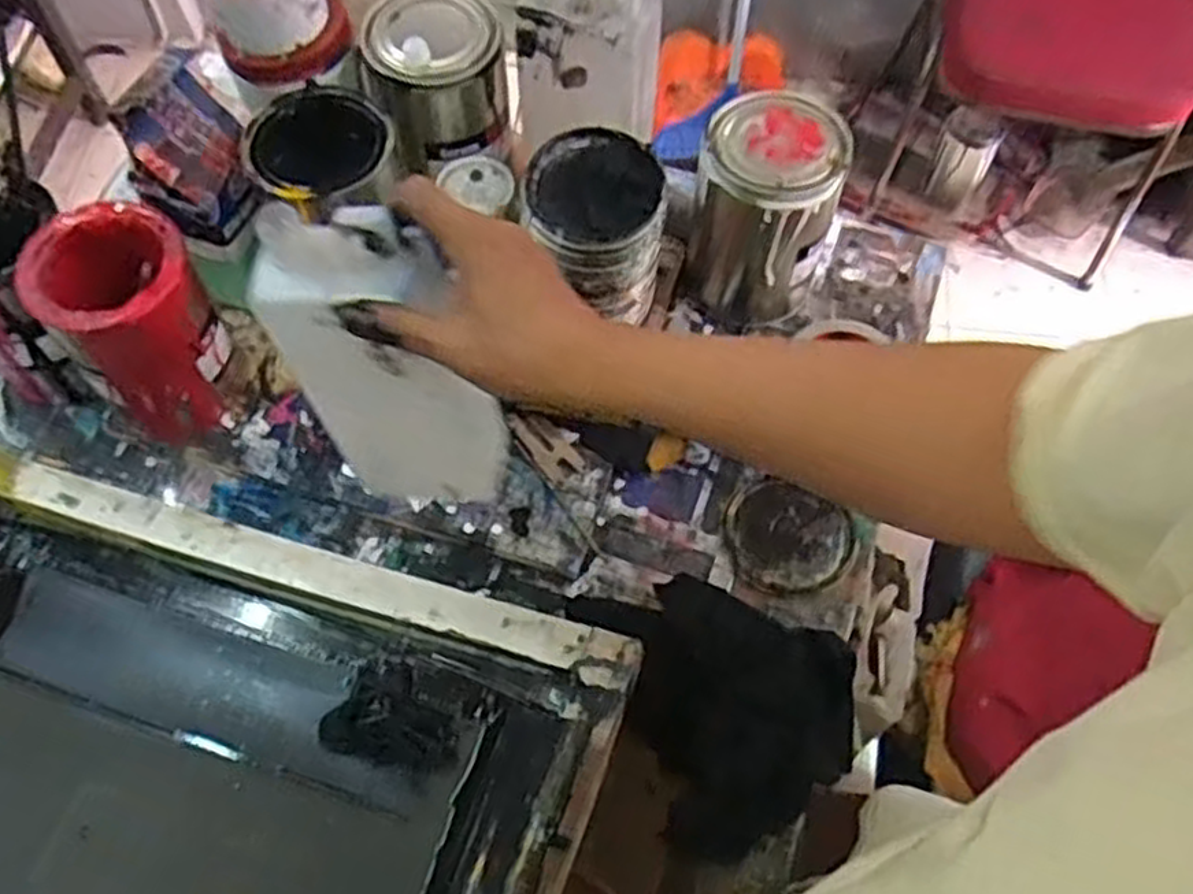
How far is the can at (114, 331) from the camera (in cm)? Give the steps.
Edge pixels: (38, 230), (223, 427)
True size ≈ 20.0 cm
Apparent size = √((223 - 38)² + (427 - 230)²) = 270 px
Focal length ≈ 940 px
Distance = focal length · true size / apparent size = 940 · 20.0 / 270 = 69.6 cm
